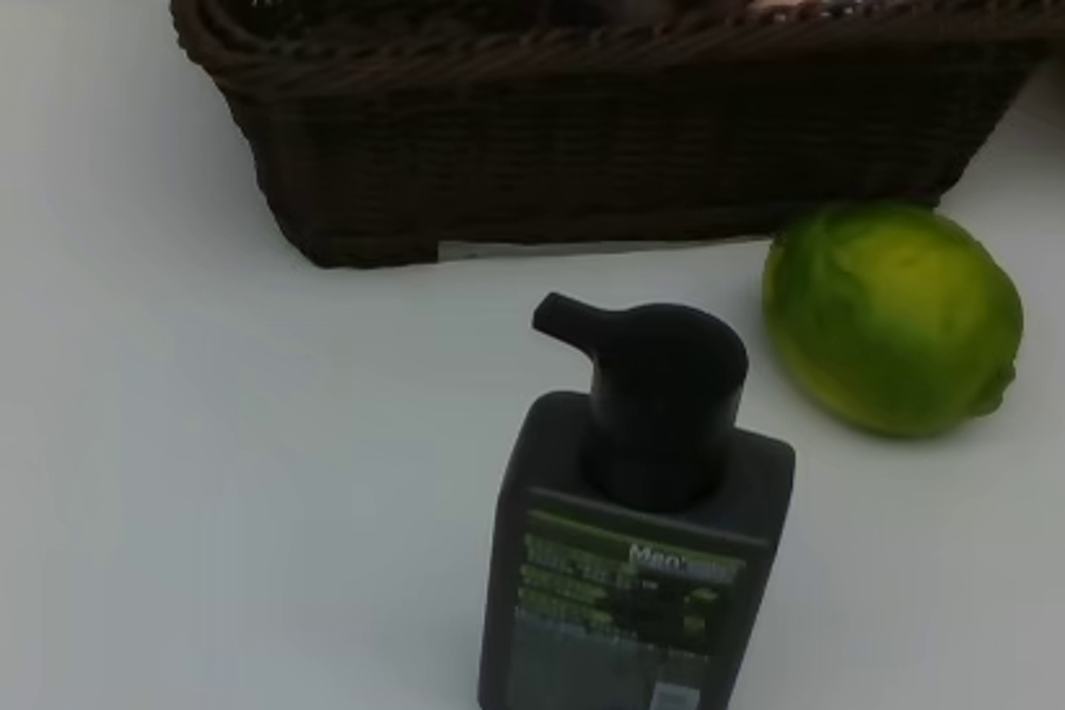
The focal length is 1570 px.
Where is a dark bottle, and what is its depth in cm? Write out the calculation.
Pixel: (643, 511)
Opposite edges: (498, 505), (773, 559)
Span in the image = √((773 − 498)² + (559 − 505)²) = 280 px
Real span ≈ 6.2 cm
Distance = focal length × real span ÷ span in the image = 1570 × 6.2 ÷ 280 = 34.8 cm
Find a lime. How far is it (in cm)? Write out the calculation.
Pixel: (897, 322)
Opposite edges: (893, 206), (893, 434)
Span in the image = 434 − 206 = 228 px
Real span ≈ 6.9 cm
Distance = focal length × real span ÷ span in the image = 1570 × 6.9 ÷ 228 = 47.5 cm
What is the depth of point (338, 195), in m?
0.505
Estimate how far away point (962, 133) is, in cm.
51.9
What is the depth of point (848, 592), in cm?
45.4
